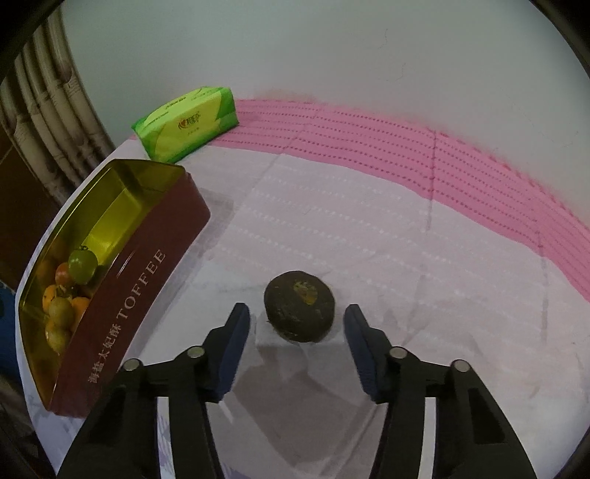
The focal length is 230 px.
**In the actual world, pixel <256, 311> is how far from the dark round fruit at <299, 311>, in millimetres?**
around 42 mm

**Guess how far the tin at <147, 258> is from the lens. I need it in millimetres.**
around 135 mm

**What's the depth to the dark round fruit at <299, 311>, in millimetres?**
around 108 mm

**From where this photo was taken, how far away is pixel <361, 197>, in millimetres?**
around 181 mm

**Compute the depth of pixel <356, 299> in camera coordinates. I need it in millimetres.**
around 136 mm

